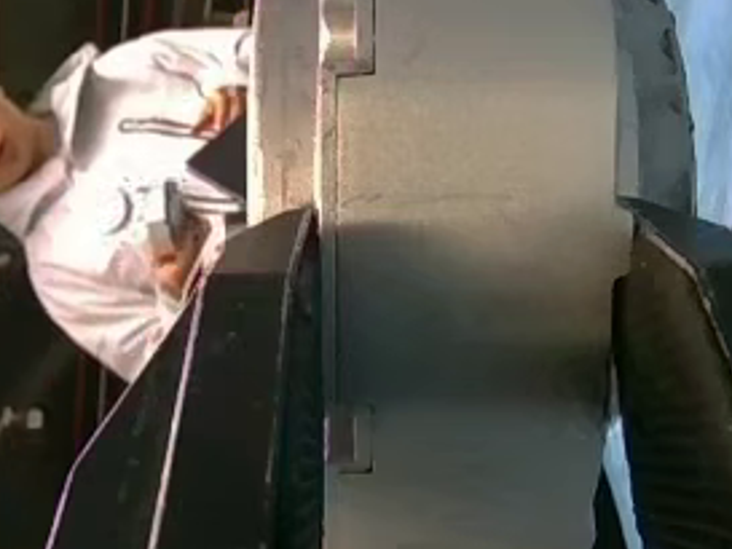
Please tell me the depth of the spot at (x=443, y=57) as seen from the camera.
0.087 meters

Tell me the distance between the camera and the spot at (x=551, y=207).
0.087 meters

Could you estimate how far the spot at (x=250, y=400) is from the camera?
0.070 meters

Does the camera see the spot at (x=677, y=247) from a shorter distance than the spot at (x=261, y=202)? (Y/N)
Y

